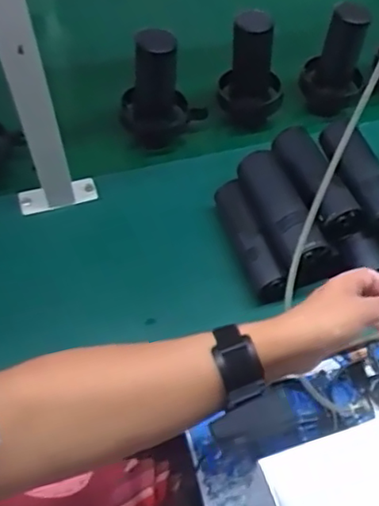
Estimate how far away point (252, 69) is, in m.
0.813
